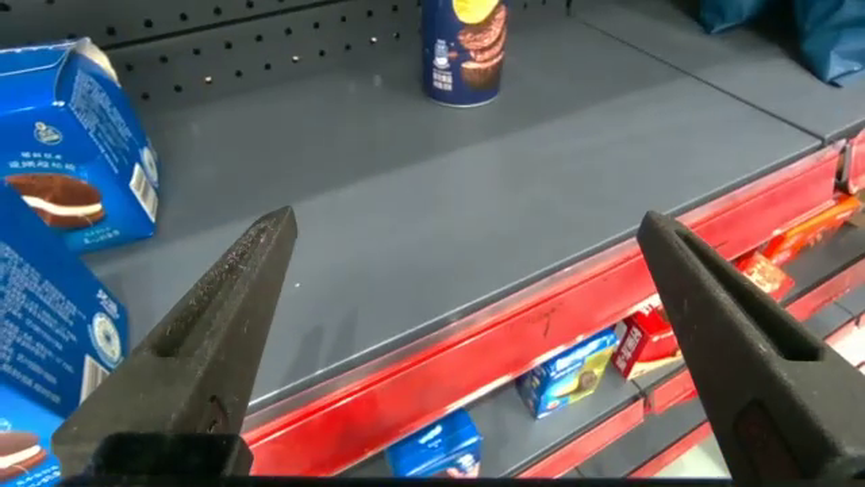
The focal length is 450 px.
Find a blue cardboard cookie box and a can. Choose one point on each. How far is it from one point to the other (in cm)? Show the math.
Blue cardboard cookie box: pixel (61, 311), depth ≈ 16.5 cm
Can: pixel (464, 27), depth ≈ 30.1 cm
Offset in the image plane ≈ 23.7 cm
Depth offset = 30.1 - 16.5 = 13.6 cm
Distance = √(offset in the image plane² + depth offset²) = √(23.7² + 13.6²) = 27.3 cm
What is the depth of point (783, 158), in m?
0.283
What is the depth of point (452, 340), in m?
0.212
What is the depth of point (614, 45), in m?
0.390
